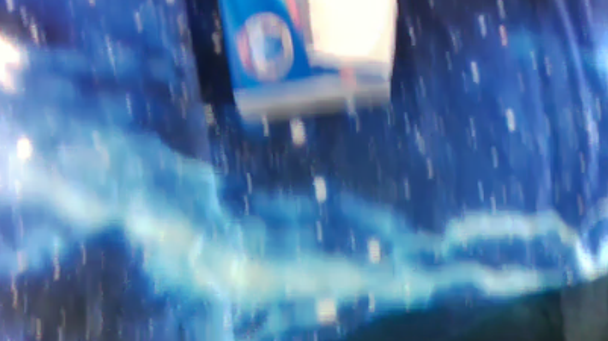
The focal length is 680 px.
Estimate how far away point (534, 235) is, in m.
0.45
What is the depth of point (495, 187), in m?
0.45
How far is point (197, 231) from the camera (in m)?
0.44
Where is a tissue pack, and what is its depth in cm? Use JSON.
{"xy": [308, 38], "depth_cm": 39.4}
